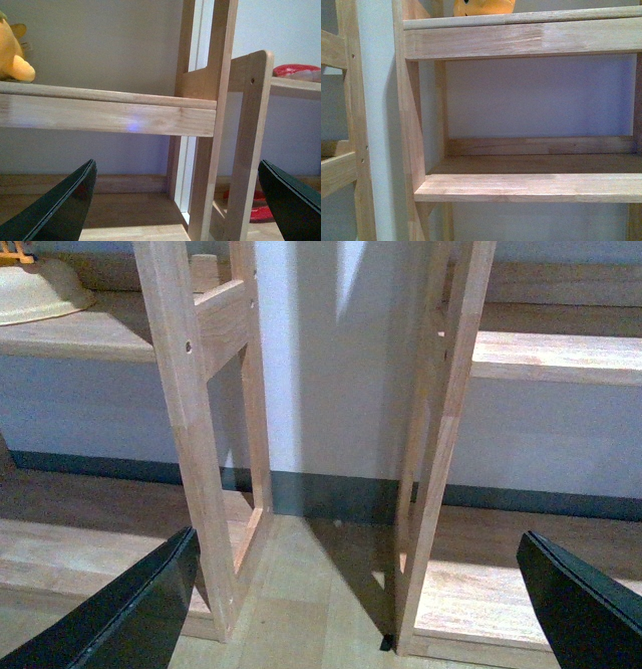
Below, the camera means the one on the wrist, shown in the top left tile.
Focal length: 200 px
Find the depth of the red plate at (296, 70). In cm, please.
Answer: 48.1 centimetres
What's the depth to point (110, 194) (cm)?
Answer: 66.5 centimetres
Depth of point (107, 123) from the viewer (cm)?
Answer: 33.9 centimetres
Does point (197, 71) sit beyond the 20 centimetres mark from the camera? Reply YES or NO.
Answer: YES
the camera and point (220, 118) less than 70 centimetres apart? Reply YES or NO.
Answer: YES
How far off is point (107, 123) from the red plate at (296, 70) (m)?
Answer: 0.463 metres
